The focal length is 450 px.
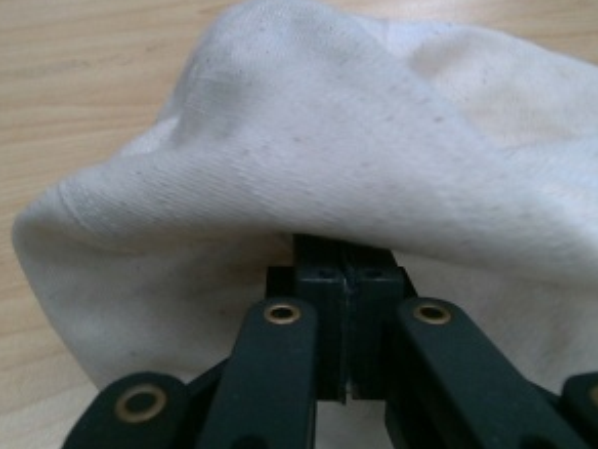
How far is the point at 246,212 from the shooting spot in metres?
0.090

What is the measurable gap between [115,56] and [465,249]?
20.8 centimetres

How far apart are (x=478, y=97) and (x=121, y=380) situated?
0.158 meters

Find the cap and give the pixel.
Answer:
(422, 144)

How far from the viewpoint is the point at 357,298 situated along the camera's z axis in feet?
0.265

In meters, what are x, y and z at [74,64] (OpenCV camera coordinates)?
(-0.114, -0.081, 0.220)

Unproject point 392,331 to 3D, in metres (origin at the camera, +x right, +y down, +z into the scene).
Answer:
(0.015, 0.018, 0.075)

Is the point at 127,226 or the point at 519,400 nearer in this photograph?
the point at 519,400

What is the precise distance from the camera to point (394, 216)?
0.087 m

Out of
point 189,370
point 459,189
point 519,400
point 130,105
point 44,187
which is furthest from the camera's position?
point 130,105

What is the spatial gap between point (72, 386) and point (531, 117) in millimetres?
184

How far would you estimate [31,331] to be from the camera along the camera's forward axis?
0.147 metres

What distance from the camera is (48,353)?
5.67 inches

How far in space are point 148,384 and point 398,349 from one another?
0.039 m

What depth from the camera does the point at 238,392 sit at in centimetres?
5.6

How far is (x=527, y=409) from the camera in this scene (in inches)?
2.08

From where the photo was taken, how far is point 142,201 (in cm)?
9.3

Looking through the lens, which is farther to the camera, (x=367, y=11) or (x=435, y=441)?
(x=367, y=11)
